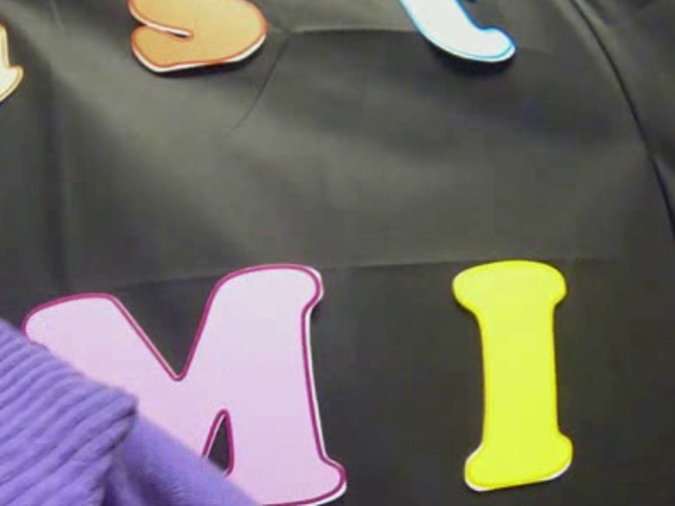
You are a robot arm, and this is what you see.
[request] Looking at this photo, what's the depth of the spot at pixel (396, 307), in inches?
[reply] 23.4 in from the camera.
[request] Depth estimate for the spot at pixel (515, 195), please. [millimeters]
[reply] Roughly 678 mm.
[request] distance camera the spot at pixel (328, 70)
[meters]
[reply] The camera is 0.686 m from the spot at pixel (328, 70).
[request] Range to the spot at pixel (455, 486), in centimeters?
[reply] About 55.0 cm.
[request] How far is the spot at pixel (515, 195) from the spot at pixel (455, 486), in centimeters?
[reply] Around 39.4 cm.
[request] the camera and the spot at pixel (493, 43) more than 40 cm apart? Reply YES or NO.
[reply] YES
